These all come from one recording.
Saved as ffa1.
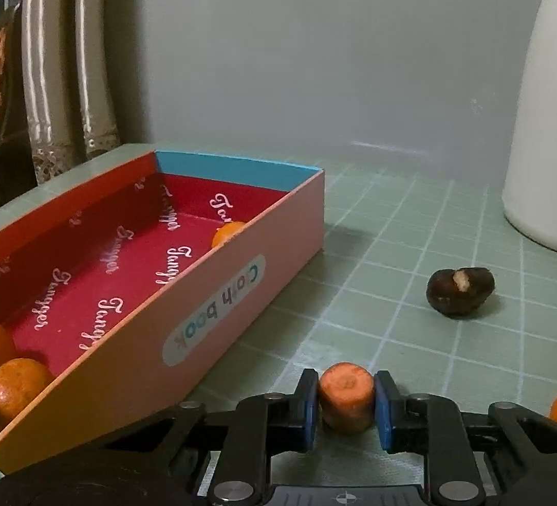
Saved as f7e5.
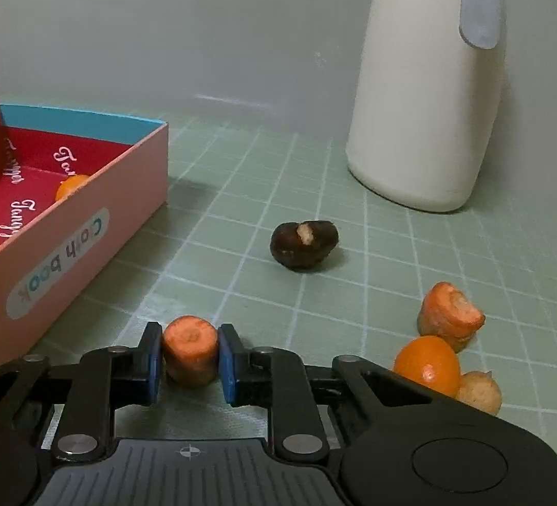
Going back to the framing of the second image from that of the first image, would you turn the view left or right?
Right.
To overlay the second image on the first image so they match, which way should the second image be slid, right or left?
Right.
